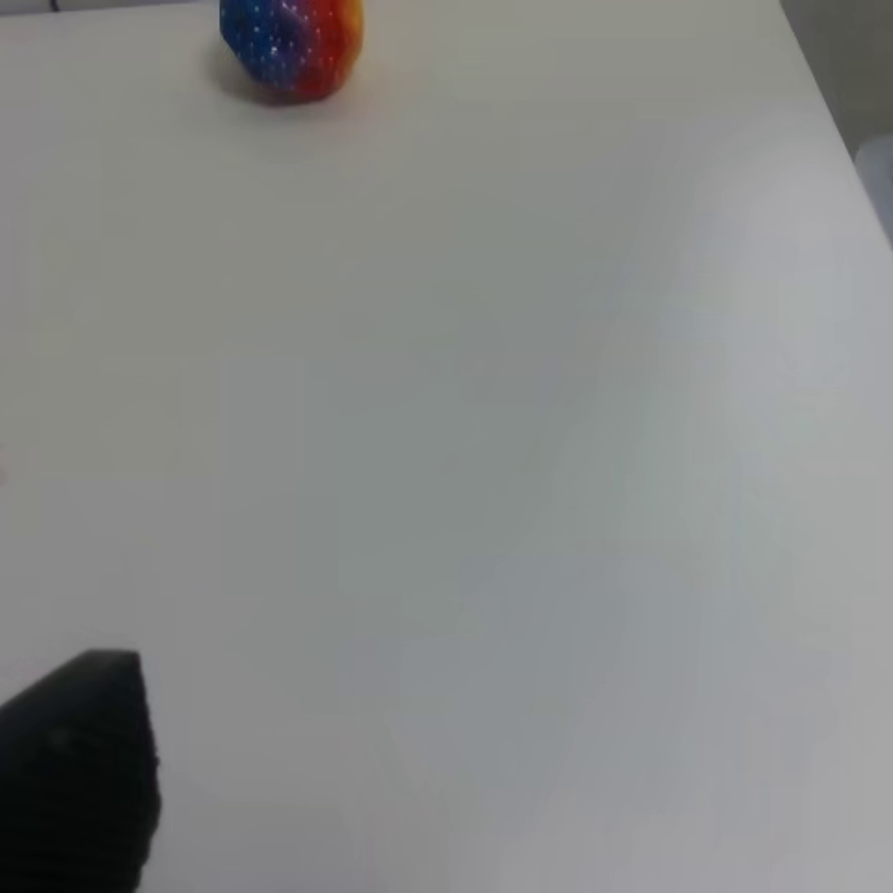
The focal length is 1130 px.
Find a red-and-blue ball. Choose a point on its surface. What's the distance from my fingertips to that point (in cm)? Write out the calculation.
Where the fingertips would meet: at (604, 730), depth ≈ 12.0 cm
Red-and-blue ball: at (293, 45), depth ≈ 52.0 cm
Forward = object depth − fingertip depth = 52.0 − 12.0 = 40.0 cm
Right of the fingertips ≈ -13.3 cm
Down from the fingertips ≈ -21.3 cm
Straight-line distance = √(forward² + right² + down²) = √(40.0² + (-13.3)² + (-21.3)²) = 47.2 cm
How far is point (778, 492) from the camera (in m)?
0.449
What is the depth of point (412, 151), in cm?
55.1
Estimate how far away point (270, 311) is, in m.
0.489
